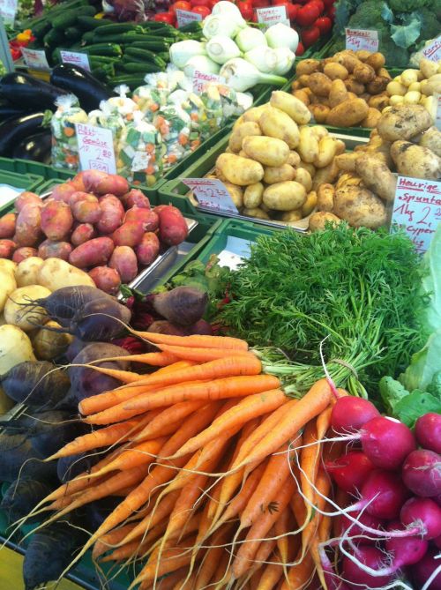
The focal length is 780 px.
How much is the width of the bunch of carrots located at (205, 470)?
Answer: 10.5 inches
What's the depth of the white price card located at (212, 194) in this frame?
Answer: 50.1 inches
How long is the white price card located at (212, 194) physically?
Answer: 4.0 inches
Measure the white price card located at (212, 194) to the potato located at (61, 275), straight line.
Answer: 13.3 inches
